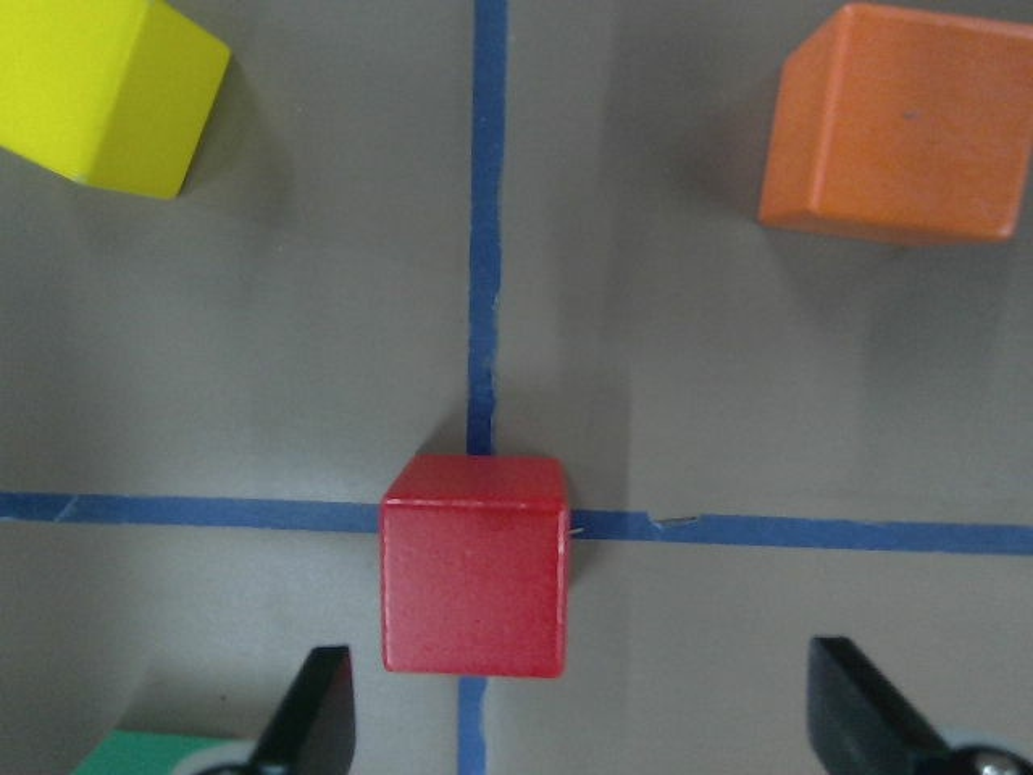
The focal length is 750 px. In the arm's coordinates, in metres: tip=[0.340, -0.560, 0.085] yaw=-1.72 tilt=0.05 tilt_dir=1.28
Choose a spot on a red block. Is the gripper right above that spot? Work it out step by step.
Red block: pixel (475, 528)
Where the gripper would land: (574, 599)
Error right in the image ≈ -0.026 m
Error up in the image ≈ 0.019 m
Image right, in the arm's axes = (cos(yaw), sin(yaw)) = (cos(-1.72), sin(-1.72)) = (-0.149, -0.989)
Image up, in the arm's axes = (-sin(yaw), cos(yaw)) = (0.989, -0.149)
Move = error right × image right + error up × image up = -0.026 × (-0.149, -0.989) + 0.019 × (0.989, -0.149) = (0.023, 0.023) m
Target = tip + move = (0.340, -0.560) + (0.023, 0.023) = (0.363, -0.537) m
Length of the move = √(0.023² + 0.023²) = 0.033 m
Lined up (within 0.02 m)? 0.033 ≥ 0.02, so no
